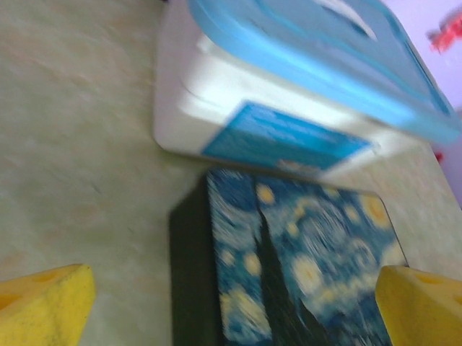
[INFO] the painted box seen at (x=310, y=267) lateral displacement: Right by 0.063 meters
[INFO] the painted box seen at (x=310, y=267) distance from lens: 0.235 meters
